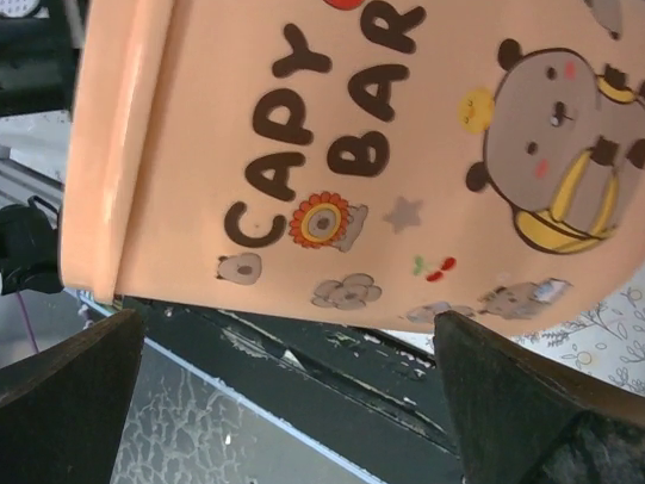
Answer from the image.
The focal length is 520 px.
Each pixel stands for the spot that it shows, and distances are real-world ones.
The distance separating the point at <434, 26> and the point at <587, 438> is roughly 11.7 cm.
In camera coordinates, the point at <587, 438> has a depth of 7.5 cm.
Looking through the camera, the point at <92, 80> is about 12.2 cm away.
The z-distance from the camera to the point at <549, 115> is 17.8 cm.
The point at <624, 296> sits 35.8 cm from the camera.
